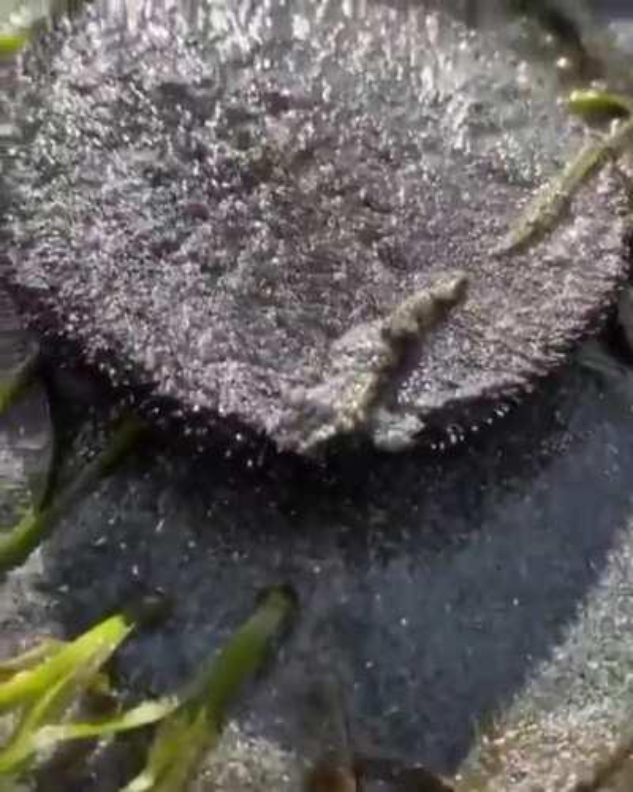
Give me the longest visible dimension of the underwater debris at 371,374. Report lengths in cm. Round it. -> 3
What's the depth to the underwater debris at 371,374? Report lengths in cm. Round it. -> 30
